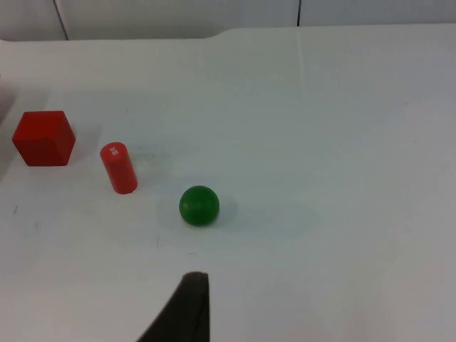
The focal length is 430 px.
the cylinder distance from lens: 19 inches
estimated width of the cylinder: 1 inch
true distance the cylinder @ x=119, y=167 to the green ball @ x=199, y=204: 4 inches
